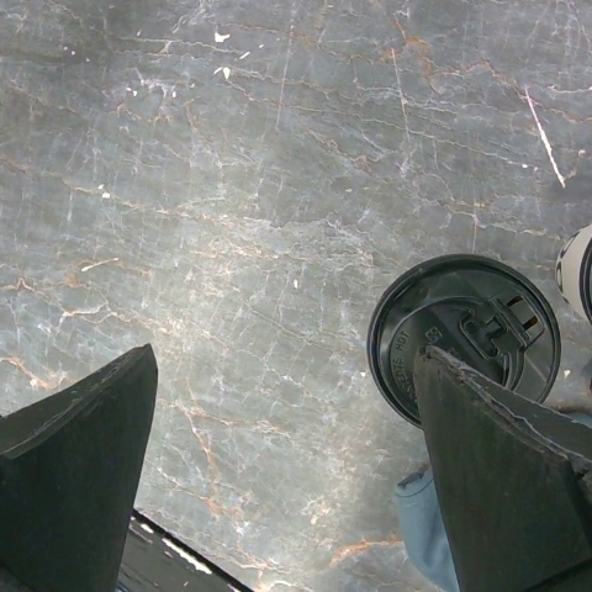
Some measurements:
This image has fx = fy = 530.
Forward distance along the gripper's pointing direction, fingertips to the black lid at (460, 305)?
That'd be 7.0 cm.
how much to nudge the hand left or right for the black lid at (460, 305)
About 8.0 cm to the right, I think.
